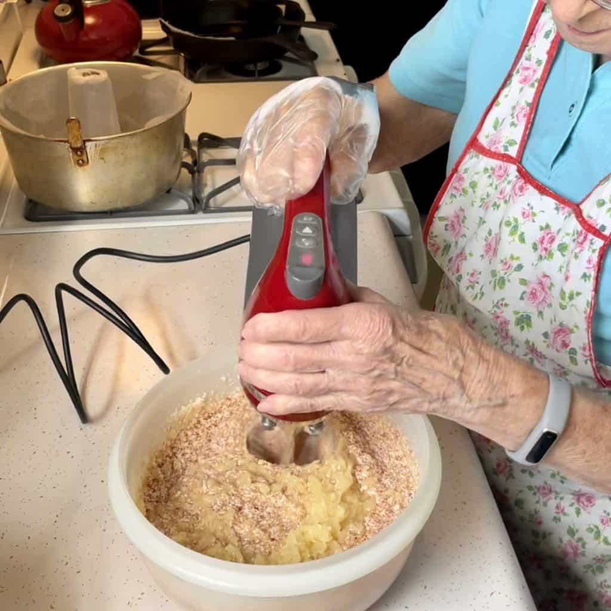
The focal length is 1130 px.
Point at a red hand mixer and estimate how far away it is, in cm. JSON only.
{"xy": [300, 274], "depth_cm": 70.1}
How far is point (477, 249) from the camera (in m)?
1.019
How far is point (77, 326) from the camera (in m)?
1.022
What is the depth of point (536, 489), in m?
1.005
